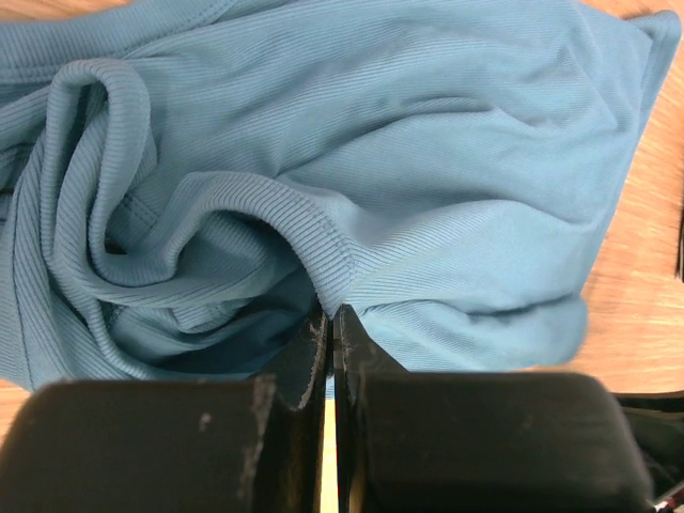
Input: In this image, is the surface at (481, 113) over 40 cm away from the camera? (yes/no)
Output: No
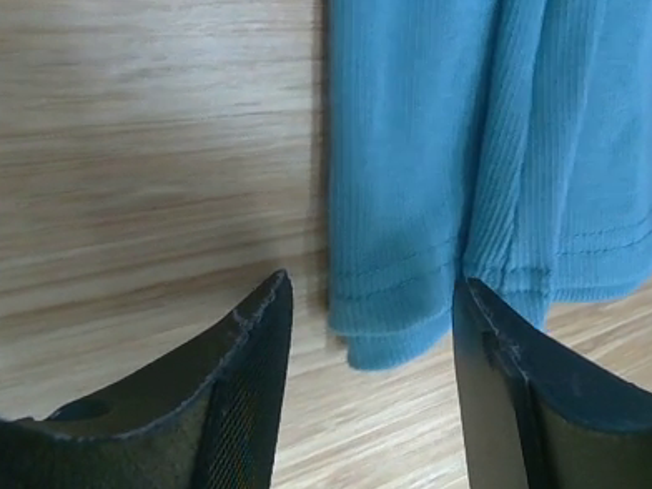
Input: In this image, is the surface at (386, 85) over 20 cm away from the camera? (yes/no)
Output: No
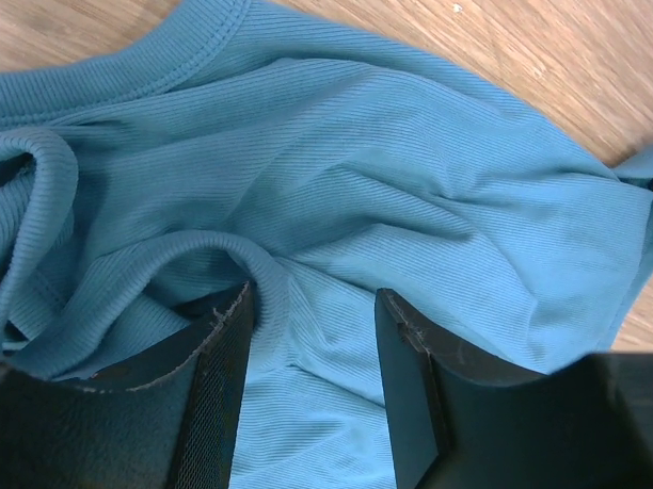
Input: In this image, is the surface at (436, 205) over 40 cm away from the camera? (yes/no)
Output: No
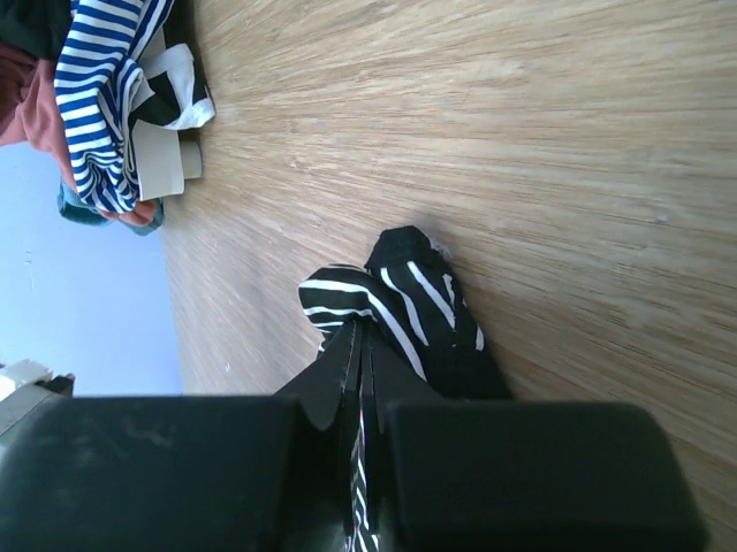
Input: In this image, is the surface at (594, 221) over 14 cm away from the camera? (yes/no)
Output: No
